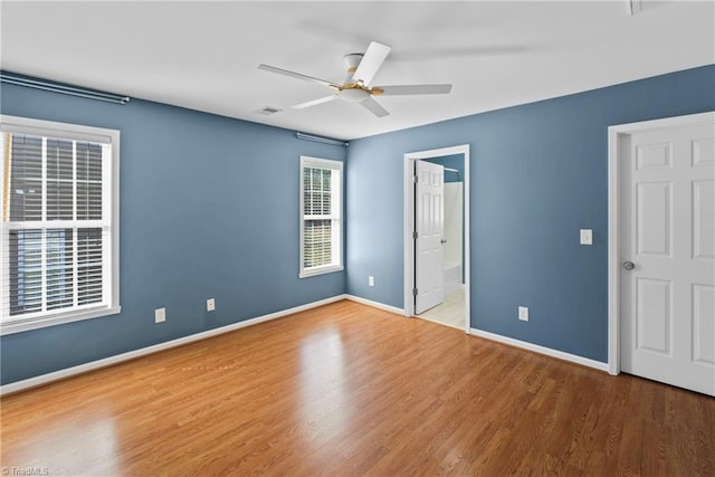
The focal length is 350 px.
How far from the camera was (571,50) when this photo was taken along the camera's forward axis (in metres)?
2.37

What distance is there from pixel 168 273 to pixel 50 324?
3.22 ft

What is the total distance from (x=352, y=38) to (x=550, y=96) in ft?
7.02

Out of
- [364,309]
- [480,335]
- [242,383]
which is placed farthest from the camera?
[364,309]

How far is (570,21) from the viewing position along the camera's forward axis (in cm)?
202

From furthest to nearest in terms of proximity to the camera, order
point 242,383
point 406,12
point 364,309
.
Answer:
point 364,309 → point 242,383 → point 406,12

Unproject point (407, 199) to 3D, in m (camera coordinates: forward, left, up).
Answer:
(4.64, -0.65, 0.51)

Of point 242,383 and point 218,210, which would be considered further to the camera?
point 218,210

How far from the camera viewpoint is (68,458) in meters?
2.02

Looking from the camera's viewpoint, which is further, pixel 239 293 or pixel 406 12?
pixel 239 293

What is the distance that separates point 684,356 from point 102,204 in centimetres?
503

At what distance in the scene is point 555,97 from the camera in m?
3.32

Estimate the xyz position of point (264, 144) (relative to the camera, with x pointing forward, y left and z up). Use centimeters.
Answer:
(441, 116, 117)

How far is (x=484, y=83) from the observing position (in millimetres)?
2971

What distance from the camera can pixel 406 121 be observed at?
421cm

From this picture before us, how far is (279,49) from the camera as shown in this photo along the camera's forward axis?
2.36 m

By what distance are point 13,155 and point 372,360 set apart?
3373mm

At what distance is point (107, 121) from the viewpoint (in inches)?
125

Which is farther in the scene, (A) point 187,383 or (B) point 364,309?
(B) point 364,309

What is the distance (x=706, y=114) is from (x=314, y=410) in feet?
11.6

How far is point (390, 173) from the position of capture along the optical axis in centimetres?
482

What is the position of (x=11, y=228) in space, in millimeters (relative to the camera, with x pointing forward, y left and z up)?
(2742, 2674, 78)

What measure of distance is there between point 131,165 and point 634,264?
4.55m
